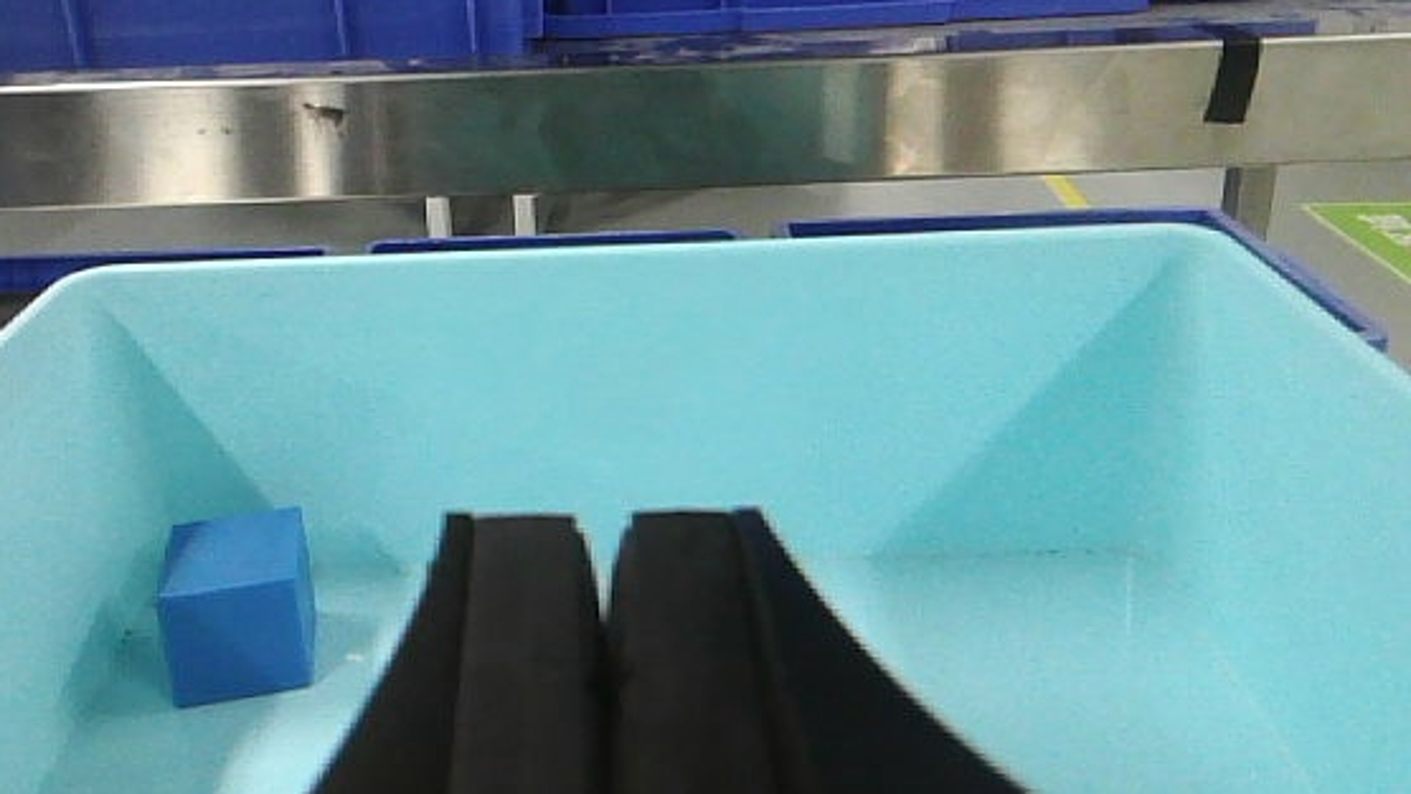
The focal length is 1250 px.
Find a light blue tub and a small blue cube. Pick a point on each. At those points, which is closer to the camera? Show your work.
Light blue tub: pixel (1087, 473), depth ≈ 36.2 cm
Small blue cube: pixel (234, 587), depth ≈ 31.5 cm
Depths: 31.5 < 36.2
Closer: small blue cube
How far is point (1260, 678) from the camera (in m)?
0.31
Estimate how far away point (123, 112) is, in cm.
56.6
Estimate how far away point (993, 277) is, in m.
0.34
